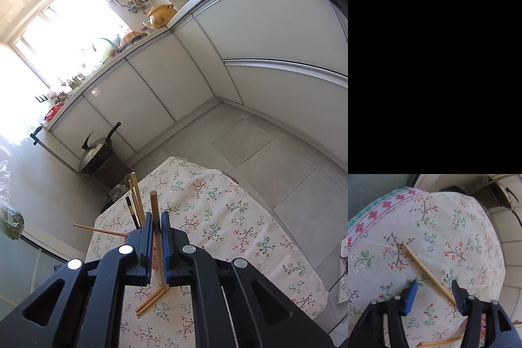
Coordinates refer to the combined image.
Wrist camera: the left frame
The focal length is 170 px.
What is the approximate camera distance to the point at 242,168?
29.79 inches

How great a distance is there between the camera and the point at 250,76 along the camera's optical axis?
0.64 metres

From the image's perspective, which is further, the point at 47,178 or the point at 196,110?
the point at 196,110

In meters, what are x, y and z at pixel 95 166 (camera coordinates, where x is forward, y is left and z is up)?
(0.968, 0.500, 0.054)

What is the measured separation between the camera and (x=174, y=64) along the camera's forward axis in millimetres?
1015

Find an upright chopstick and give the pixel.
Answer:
[155,212]

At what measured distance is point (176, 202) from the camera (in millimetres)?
472

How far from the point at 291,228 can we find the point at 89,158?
3.603ft

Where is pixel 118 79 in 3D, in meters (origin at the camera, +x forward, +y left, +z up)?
(0.973, 0.376, 0.669)

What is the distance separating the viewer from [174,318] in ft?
0.82

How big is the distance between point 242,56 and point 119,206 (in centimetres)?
85.2

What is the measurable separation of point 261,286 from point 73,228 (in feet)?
3.14

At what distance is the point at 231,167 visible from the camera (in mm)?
805

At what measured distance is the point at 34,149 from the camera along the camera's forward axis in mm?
757

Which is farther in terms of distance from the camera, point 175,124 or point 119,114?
point 175,124

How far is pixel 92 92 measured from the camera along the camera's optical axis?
0.97 meters

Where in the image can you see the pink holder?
[153, 257]

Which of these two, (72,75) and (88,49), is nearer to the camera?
(88,49)

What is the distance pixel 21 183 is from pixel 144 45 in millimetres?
1147
